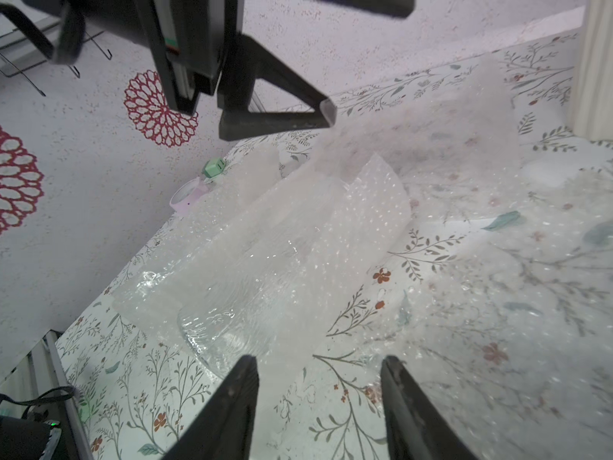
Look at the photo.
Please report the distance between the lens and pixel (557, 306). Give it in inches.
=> 6.8 in.
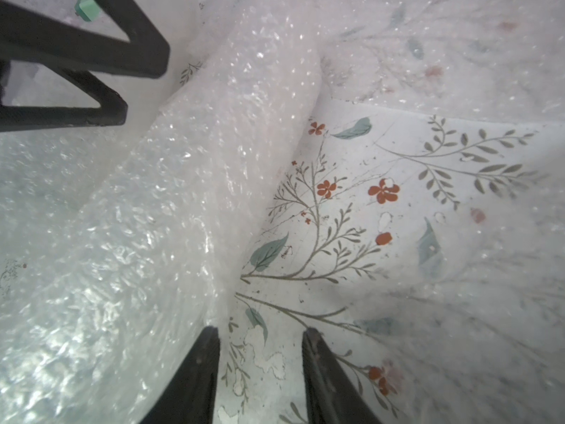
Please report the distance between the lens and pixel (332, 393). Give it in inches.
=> 2.6 in.
